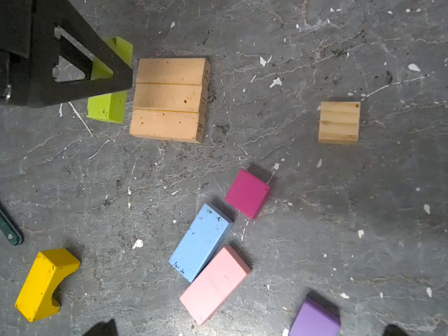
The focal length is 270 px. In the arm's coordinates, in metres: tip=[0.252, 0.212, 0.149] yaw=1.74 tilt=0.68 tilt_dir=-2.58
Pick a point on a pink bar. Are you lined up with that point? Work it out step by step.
Pink bar: pixel (215, 284)
Going straight down, the gripper lands at: (293, 271)
Gap right in the picture ≈ -0.065 m
Gap up in the picture ≈ -0.010 m
Picture right, in the arm's axes = (cos(yaw), sin(yaw)) = (cos(1.74), sin(1.74)) = (-0.168, 0.986)
Picture up, in the arm's axes = (-sin(yaw), cos(yaw)) = (-0.986, -0.168)
Move = gap right × picture right + gap up × picture up = -0.065 × (-0.168, 0.986) + (-0.010) × (-0.986, -0.168) = (0.021, -0.062) m
Goal = tip + move = (0.252, 0.212) + (0.021, -0.062) = (0.273, 0.150) m
Length of the move = √(0.021² + (-0.062)²) = 0.065 m
Lined up (within 0.02 m)? 0.065 ≥ 0.02, so no
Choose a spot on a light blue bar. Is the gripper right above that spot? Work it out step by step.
Light blue bar: pixel (201, 241)
Going straight down, the gripper lands at: (293, 271)
Gap right in the picture ≈ -0.078 m
Gap up in the picture ≈ 0.023 m
Picture right, in the arm's axes = (cos(yaw), sin(yaw)) = (cos(1.74), sin(1.74)) = (-0.168, 0.986)
Picture up, in the arm's axes = (-sin(yaw), cos(yaw)) = (-0.986, -0.168)
Move = gap right × picture right + gap up × picture up = -0.078 × (-0.168, 0.986) + 0.023 × (-0.986, -0.168) = (-0.010, -0.081) m
Goal = tip + move = (0.252, 0.212) + (-0.010, -0.081) = (0.242, 0.131) m
Length of the move = √((-0.010)² + (-0.081)²) = 0.082 m
Lined up (within 0.02 m)? 0.082 ≥ 0.02, so no
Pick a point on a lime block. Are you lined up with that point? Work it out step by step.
Lime block: pixel (109, 105)
Going straight down, the gripper lands at: (293, 271)
Gap right in the picture ≈ -0.132 m
Gap up in the picture ≈ 0.124 m
Picture right, in the arm's axes = (cos(yaw), sin(yaw)) = (cos(1.74), sin(1.74)) = (-0.168, 0.986)
Picture up, in the arm's axes = (-sin(yaw), cos(yaw)) = (-0.986, -0.168)
Move = gap right × picture right + gap up × picture up = -0.132 × (-0.168, 0.986) + 0.124 × (-0.986, -0.168) = (-0.100, -0.151) m
Goal = tip + move = (0.252, 0.212) + (-0.100, -0.151) = (0.152, 0.061) m
Length of the move = √((-0.100)² + (-0.151)²) = 0.181 m
Lined up (within 0.02 m)? 0.181 ≥ 0.02, so no
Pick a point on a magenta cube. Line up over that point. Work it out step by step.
Magenta cube: pixel (248, 193)
Going straight down, the gripper lands at: (293, 271)
Gap right in the picture ≈ -0.034 m
Gap up in the picture ≈ 0.061 m
Picture right, in the arm's axes = (cos(yaw), sin(yaw)) = (cos(1.74), sin(1.74)) = (-0.168, 0.986)
Picture up, in the arm's axes = (-sin(yaw), cos(yaw)) = (-0.986, -0.168)
Move = gap right × picture right + gap up × picture up = -0.034 × (-0.168, 0.986) + 0.061 × (-0.986, -0.168) = (-0.054, -0.044) m
Goal = tip + move = (0.252, 0.212) + (-0.054, -0.044) = (0.198, 0.168) m
Length of the move = √((-0.054)² + (-0.044)²) = 0.070 m
Lined up before the move (within 0.02 m)? 0.070 ≥ 0.02, so no
